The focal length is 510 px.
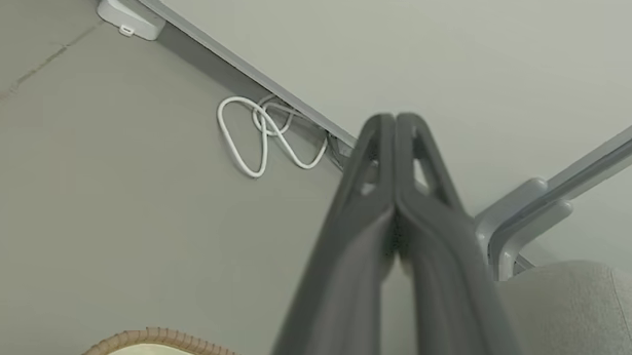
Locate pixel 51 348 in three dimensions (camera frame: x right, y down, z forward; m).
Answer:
(-0.243, 0.158, 0.545)

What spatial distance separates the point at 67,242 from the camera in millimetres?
604

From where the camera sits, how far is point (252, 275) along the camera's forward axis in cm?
71.6

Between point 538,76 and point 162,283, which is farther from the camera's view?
point 538,76

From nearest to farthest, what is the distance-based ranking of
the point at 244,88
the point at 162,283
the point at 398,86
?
the point at 162,283 → the point at 398,86 → the point at 244,88

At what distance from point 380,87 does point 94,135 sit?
406 mm

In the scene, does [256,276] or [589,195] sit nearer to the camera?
[256,276]

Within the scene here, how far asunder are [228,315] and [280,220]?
170 mm

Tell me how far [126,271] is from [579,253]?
2.690 ft

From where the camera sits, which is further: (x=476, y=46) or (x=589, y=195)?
(x=589, y=195)

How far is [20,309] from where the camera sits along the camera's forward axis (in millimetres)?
547

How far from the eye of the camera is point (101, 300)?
594 mm

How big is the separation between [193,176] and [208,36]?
0.728 ft

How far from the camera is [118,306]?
59.9 cm

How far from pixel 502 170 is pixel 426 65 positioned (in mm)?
259

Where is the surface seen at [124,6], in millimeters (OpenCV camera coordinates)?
(-289, -262, 791)

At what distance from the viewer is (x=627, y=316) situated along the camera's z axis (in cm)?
54.9

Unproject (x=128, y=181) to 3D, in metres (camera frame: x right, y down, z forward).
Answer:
(-0.229, 0.001, 0.685)

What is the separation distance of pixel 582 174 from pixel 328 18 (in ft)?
1.737

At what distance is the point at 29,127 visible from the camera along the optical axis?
0.644m

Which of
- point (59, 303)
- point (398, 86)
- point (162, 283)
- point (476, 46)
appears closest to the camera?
point (59, 303)

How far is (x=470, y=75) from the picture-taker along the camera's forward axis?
0.749m

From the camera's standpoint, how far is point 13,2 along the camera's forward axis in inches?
28.30
